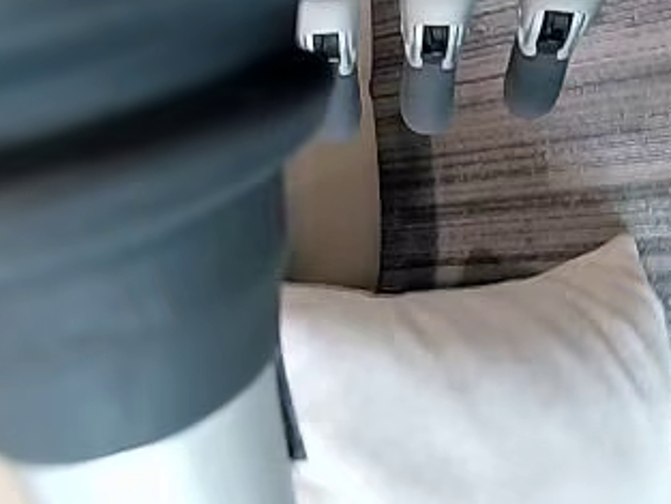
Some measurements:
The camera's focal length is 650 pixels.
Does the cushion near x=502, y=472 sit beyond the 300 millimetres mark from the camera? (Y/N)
Y
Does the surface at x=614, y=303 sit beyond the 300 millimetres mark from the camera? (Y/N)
Y
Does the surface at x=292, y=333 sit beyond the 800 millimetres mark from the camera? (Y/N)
N
